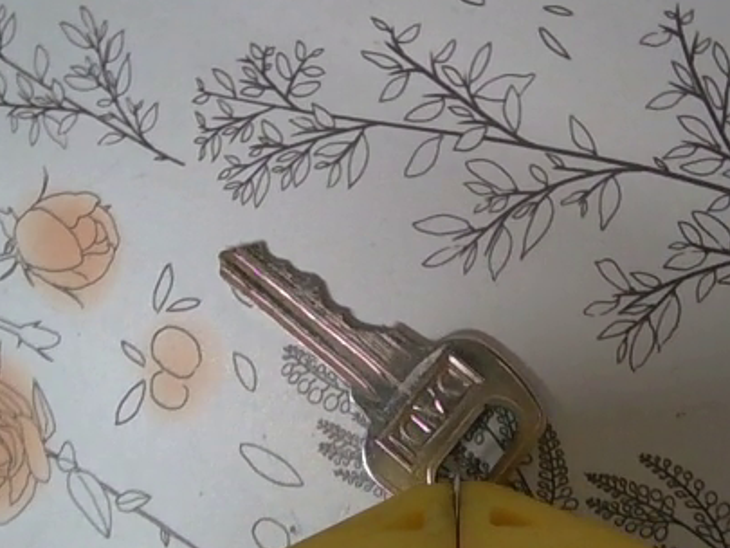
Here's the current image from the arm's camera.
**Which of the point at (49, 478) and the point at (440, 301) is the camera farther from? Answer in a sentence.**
I think the point at (49, 478).

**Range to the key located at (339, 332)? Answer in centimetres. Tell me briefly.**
Around 10.6 cm.

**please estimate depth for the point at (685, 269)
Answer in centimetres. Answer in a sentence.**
It's 9.0 cm away.

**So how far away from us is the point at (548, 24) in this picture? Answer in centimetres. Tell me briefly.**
Roughly 9.3 cm.

